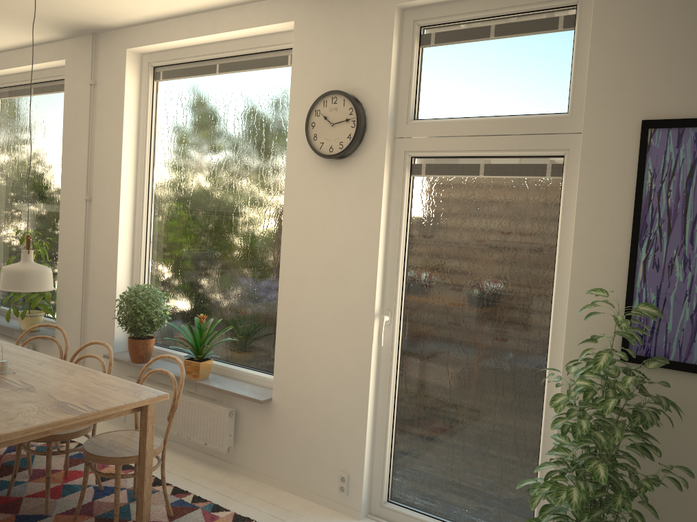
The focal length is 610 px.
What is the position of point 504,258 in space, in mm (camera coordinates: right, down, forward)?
(758, -12, 2957)

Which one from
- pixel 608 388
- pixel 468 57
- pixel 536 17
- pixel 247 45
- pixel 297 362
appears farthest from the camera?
pixel 247 45

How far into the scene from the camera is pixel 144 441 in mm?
2864

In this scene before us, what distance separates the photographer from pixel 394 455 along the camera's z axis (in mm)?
3322

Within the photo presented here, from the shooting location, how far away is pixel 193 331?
3.87 metres

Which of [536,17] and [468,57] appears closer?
[536,17]

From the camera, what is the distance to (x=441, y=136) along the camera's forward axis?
3.10 meters

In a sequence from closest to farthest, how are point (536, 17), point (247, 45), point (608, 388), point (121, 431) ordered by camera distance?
point (608, 388) → point (536, 17) → point (121, 431) → point (247, 45)

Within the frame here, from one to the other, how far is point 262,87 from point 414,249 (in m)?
1.53

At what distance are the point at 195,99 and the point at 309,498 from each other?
107 inches

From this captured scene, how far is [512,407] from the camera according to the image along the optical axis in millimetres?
2950

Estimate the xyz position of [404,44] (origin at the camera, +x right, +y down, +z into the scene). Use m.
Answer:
(0.29, -1.14, 3.20)

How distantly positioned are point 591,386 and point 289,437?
194cm

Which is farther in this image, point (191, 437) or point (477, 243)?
point (191, 437)

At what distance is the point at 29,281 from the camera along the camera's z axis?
261 cm

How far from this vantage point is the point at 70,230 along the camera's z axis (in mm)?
4793

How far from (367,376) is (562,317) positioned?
1066 mm

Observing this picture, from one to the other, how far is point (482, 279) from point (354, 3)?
163 cm

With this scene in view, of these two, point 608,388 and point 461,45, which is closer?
point 608,388

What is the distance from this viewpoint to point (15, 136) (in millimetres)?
5564

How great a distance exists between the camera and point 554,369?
7.52 feet

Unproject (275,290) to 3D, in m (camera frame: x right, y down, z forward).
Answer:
(-0.46, 0.19, 3.85)

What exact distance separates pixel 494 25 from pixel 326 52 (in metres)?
0.93
